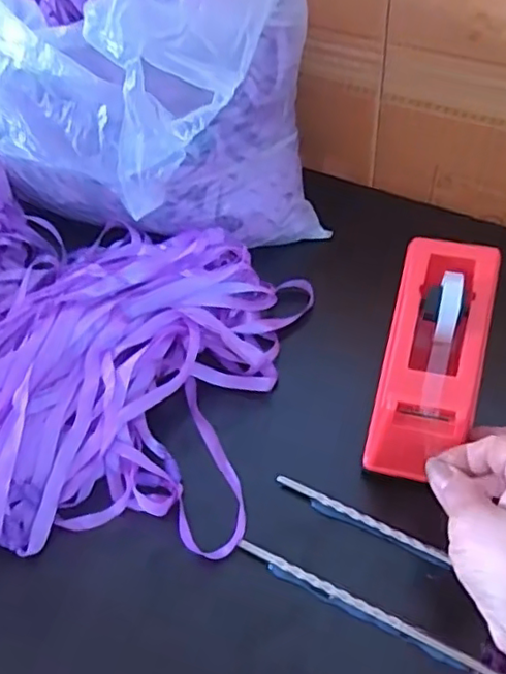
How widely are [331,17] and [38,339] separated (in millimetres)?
335

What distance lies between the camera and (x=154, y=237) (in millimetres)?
541

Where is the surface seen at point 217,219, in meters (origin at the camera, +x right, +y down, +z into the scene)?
(-0.027, -0.087, 0.513)

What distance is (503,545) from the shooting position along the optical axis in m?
0.27

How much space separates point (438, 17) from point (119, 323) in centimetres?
31.4

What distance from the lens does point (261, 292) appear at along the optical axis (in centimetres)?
49.0

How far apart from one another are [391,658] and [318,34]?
472 mm

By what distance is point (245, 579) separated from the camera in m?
0.35

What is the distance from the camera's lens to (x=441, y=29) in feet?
1.63

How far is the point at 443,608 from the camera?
0.34 meters

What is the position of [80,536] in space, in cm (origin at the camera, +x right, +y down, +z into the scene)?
(-10.5, 12.1, 38.1)

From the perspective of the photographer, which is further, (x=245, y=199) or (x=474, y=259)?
(x=245, y=199)

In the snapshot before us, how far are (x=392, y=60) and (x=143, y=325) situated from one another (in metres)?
0.29

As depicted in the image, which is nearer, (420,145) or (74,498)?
(74,498)

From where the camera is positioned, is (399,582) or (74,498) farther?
(74,498)

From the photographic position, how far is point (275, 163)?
529 mm

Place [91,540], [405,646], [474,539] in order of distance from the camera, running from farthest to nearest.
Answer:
[91,540] > [405,646] > [474,539]

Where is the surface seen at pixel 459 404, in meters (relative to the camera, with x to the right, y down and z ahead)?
(0.112, 0.037, 0.346)

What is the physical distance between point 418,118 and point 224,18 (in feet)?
0.62

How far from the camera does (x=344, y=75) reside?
0.56 m

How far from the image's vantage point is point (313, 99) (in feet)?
1.94

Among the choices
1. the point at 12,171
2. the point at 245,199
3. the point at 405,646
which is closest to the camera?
the point at 405,646

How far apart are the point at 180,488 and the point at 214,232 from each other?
199 millimetres
